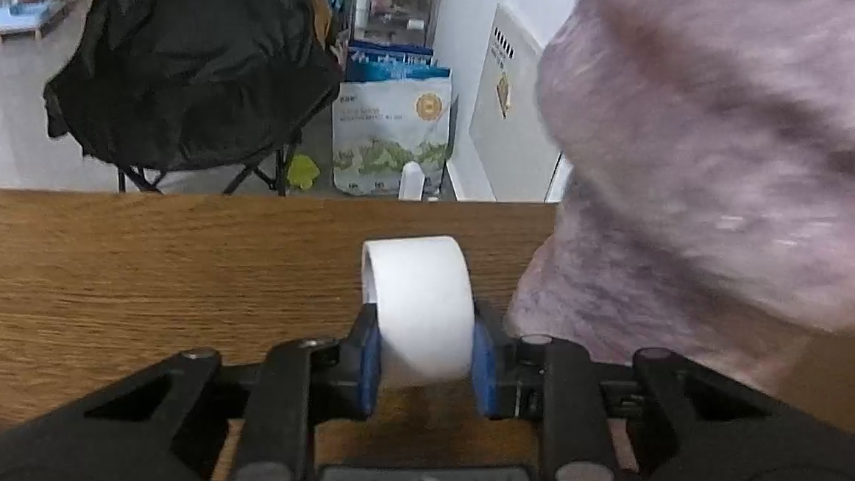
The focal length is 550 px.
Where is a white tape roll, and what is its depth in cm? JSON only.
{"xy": [418, 278], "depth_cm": 13.2}
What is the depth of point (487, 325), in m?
0.118
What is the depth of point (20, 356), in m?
0.158
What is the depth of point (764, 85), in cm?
8.2
